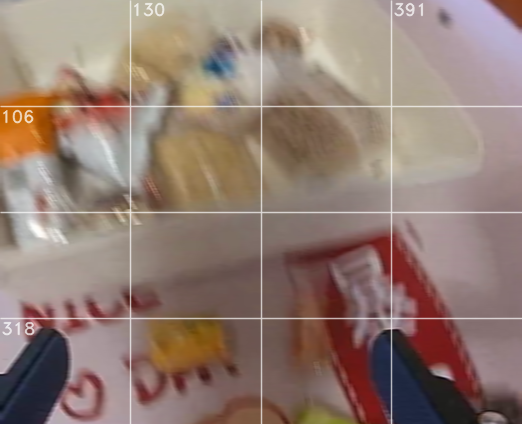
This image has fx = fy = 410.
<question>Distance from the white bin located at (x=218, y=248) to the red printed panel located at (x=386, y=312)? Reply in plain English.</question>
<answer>The actual distance between the red printed panel located at (x=386, y=312) and the white bin located at (x=218, y=248) is close to 124mm.</answer>
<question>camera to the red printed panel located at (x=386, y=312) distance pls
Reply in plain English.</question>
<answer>By my estimate, the red printed panel located at (x=386, y=312) is 263mm from the camera.</answer>
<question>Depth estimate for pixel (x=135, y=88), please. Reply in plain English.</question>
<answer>The camera sees pixel (x=135, y=88) at a depth of 280mm.</answer>
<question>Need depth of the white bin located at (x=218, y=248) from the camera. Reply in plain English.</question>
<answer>Looking through the camera, the white bin located at (x=218, y=248) is about 226mm away.</answer>
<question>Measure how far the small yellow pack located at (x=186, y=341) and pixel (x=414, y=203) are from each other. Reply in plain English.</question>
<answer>The direct distance between the small yellow pack located at (x=186, y=341) and pixel (x=414, y=203) works out to 167mm.</answer>
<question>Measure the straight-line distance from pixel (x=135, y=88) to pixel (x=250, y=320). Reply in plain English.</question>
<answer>The vector from pixel (x=135, y=88) to pixel (x=250, y=320) has a length of 180mm.</answer>
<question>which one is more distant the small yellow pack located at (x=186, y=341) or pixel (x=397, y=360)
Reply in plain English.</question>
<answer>In this photo, of the small yellow pack located at (x=186, y=341) and pixel (x=397, y=360), the more distant one is the small yellow pack located at (x=186, y=341).</answer>
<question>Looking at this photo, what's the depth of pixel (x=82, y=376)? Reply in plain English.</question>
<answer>Pixel (x=82, y=376) appears at a camera distance of 218mm.</answer>
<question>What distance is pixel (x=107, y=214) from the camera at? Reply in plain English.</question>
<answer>By my estimate, pixel (x=107, y=214) is 238mm from the camera.</answer>
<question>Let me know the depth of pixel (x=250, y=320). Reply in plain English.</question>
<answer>From where the picture was taken, pixel (x=250, y=320) is about 251mm away.</answer>
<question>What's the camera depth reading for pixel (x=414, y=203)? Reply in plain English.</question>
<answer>By my estimate, pixel (x=414, y=203) is 260mm from the camera.</answer>
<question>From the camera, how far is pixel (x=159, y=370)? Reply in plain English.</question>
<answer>In camera coordinates, pixel (x=159, y=370) has a depth of 227mm.</answer>
